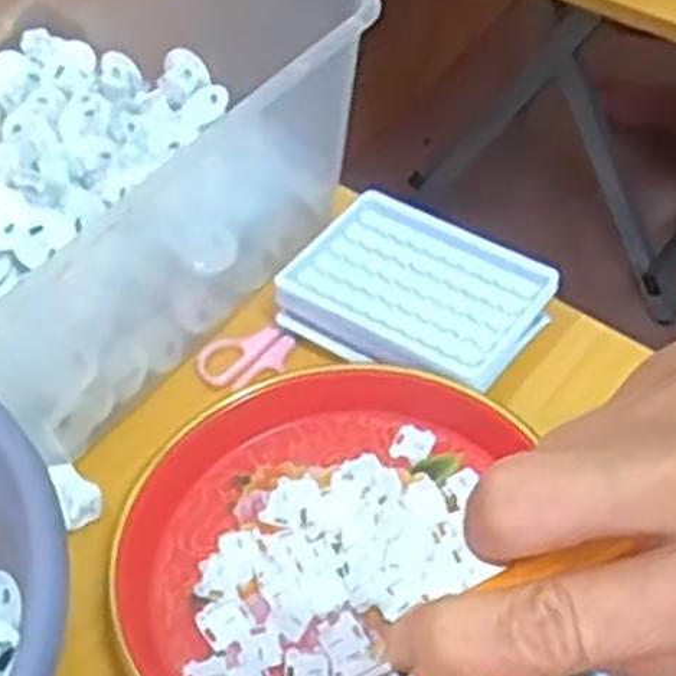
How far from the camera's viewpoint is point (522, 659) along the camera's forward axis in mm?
192

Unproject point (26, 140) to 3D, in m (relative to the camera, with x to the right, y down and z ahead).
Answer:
(-0.180, -0.113, 0.645)

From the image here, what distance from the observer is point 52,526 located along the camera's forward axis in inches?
16.46

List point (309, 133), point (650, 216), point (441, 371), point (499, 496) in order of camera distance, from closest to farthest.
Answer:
point (499, 496) < point (441, 371) < point (309, 133) < point (650, 216)

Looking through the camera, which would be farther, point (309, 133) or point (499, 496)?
point (309, 133)

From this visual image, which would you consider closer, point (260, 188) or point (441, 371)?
point (441, 371)

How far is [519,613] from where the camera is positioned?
0.196m

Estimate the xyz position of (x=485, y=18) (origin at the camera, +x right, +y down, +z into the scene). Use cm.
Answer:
(18.7, -39.8, 138.0)

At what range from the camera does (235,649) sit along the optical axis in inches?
19.06

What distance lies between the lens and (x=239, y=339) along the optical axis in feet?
2.003

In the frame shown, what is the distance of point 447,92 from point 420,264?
0.854 m

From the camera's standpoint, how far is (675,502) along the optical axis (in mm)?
186

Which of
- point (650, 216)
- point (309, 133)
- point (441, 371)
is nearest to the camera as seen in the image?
point (441, 371)

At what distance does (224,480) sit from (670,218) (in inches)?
34.10

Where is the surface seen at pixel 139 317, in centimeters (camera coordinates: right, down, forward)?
(-10.9, -1.0, 59.4)

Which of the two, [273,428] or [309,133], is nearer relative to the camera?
[273,428]

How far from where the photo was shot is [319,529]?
52.3 cm

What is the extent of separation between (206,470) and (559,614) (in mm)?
381

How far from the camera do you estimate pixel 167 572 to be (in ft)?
1.699

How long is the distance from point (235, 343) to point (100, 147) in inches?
5.74

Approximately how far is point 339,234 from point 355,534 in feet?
0.631

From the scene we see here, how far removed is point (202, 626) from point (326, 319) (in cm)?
18.6

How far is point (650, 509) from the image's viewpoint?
0.187 meters
